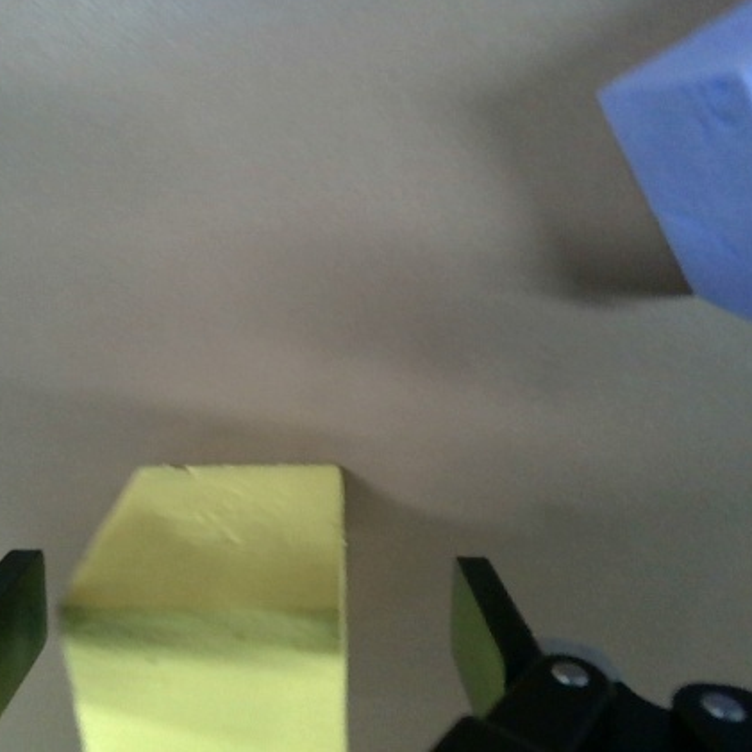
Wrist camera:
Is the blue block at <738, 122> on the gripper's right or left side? right
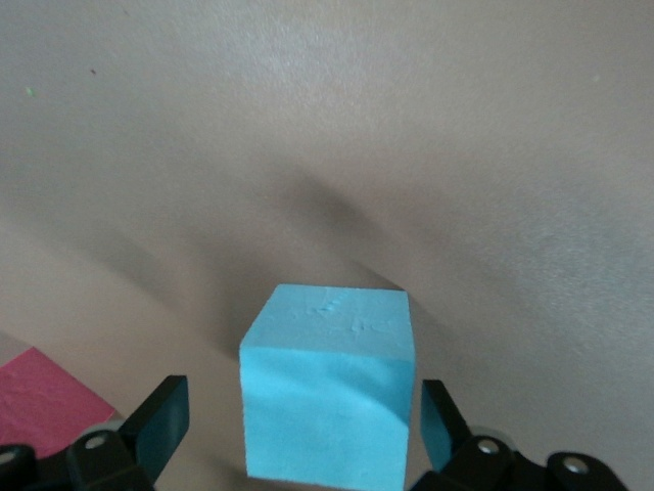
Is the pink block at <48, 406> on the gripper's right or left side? left
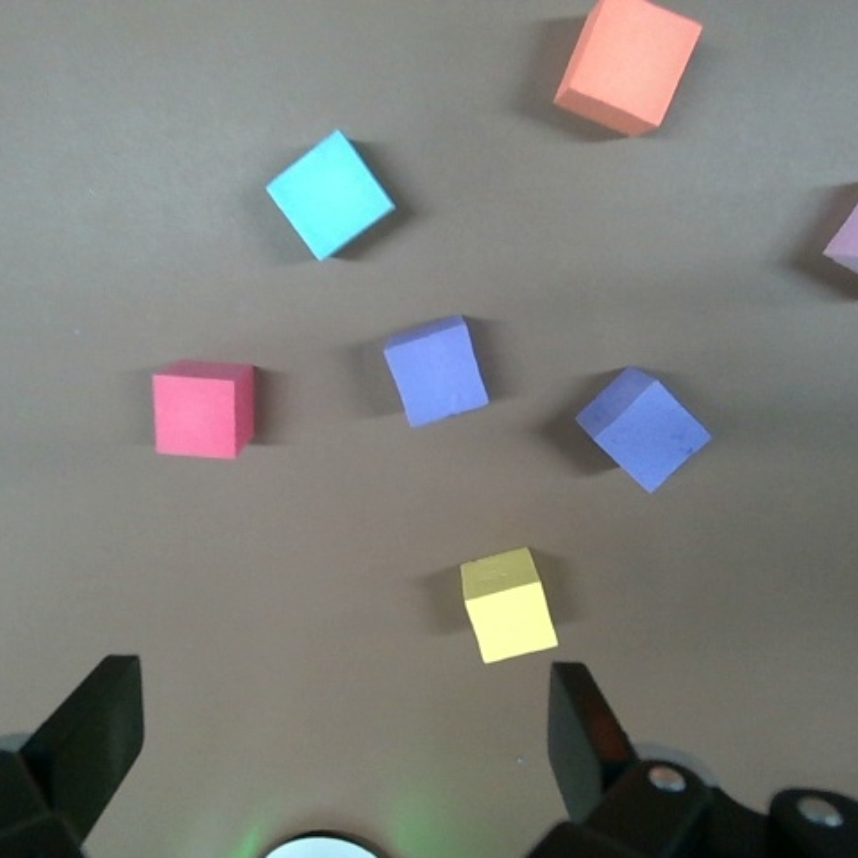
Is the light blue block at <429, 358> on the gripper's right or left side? right
